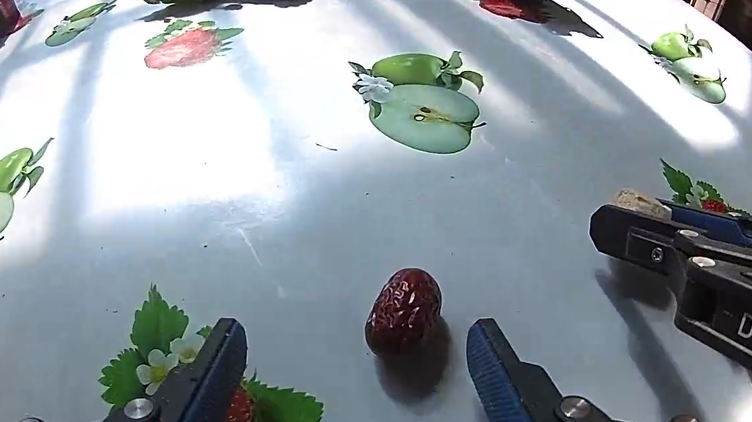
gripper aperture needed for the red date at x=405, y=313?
2.0 cm
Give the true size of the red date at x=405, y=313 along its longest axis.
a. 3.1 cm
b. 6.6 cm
a. 3.1 cm
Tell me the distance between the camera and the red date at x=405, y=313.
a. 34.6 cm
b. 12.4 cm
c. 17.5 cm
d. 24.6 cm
b. 12.4 cm
